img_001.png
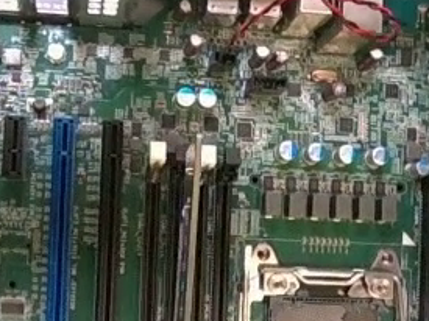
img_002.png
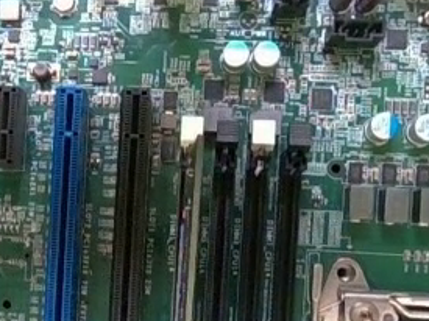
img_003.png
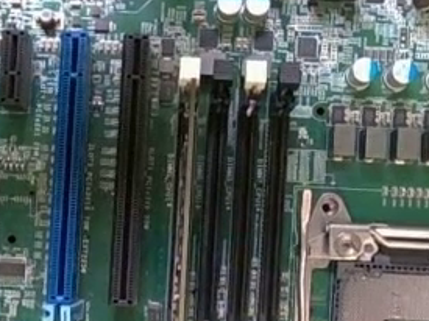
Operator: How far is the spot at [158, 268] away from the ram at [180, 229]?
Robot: 17 millimetres
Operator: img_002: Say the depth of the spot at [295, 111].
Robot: 202 millimetres
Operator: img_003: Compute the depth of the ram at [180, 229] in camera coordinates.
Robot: 199 millimetres
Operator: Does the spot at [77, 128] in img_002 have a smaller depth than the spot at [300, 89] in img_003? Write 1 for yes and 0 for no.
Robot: 1
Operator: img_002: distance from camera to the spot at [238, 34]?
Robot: 205 millimetres
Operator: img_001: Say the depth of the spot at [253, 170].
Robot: 276 millimetres
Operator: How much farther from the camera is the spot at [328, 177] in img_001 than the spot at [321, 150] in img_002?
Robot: 82 millimetres
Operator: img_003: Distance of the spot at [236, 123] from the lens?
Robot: 213 millimetres
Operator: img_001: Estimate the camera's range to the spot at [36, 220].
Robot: 253 millimetres
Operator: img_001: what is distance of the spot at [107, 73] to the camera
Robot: 269 millimetres
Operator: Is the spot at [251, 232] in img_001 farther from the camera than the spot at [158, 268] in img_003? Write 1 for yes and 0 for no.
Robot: 1
